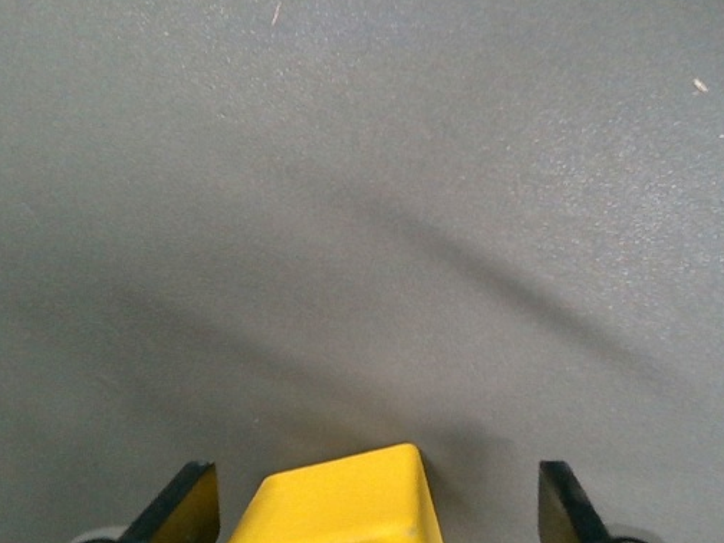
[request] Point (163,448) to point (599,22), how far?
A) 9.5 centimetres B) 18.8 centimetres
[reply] B
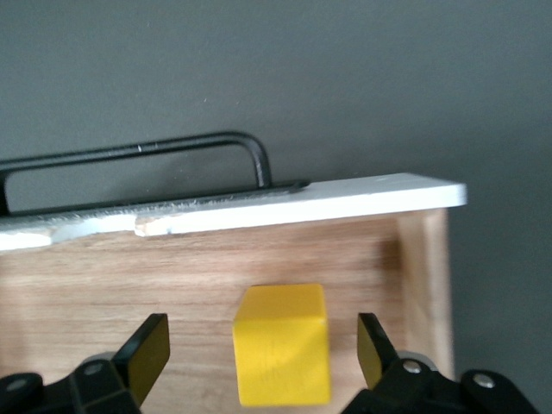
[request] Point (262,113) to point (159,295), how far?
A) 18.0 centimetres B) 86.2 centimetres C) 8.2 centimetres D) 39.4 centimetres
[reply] A
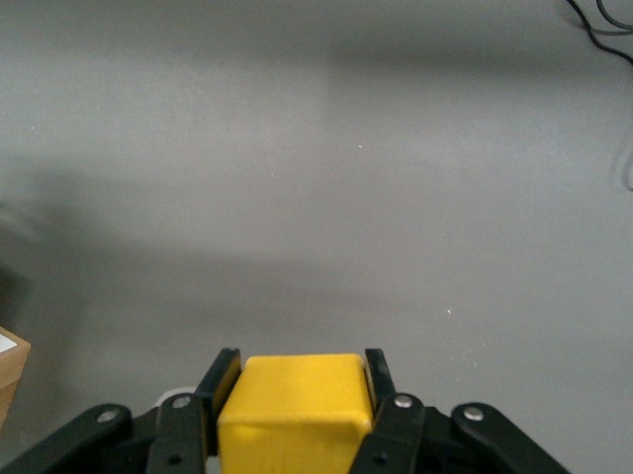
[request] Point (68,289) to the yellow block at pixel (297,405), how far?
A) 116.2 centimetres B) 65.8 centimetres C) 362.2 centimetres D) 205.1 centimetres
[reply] B
